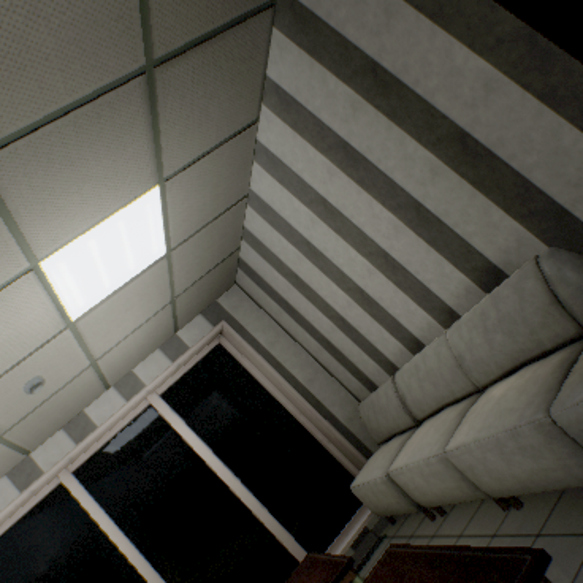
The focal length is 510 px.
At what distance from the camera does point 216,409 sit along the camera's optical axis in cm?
613

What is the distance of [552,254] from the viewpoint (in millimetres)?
2833

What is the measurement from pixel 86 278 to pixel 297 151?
6.10 ft

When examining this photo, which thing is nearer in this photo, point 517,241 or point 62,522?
point 517,241

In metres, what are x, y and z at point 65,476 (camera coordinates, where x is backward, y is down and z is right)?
(-5.50, 1.98, -2.42)

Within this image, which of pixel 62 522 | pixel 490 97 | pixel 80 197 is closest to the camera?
pixel 490 97

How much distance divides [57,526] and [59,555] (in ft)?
0.89

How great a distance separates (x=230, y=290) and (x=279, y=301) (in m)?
0.90

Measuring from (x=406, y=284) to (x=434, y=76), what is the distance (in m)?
1.74

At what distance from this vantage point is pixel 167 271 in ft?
15.6

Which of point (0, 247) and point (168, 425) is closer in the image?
point (0, 247)

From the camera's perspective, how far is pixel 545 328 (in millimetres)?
2989

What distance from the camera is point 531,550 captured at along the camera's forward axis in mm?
1823

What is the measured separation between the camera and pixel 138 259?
4148mm

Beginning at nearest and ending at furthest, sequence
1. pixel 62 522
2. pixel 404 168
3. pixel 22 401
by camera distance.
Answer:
1. pixel 404 168
2. pixel 22 401
3. pixel 62 522

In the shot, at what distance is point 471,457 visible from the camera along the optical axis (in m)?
3.29

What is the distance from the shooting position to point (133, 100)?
2.80m

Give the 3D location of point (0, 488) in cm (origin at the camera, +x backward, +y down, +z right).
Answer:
(-526, 202, -297)

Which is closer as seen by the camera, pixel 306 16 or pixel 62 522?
pixel 306 16

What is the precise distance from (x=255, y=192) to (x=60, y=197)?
2174mm

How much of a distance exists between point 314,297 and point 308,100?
2.28 m

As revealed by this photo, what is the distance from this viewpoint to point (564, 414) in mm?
2419

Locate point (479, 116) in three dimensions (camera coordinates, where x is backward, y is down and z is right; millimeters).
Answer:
(-2666, -931, 1000)
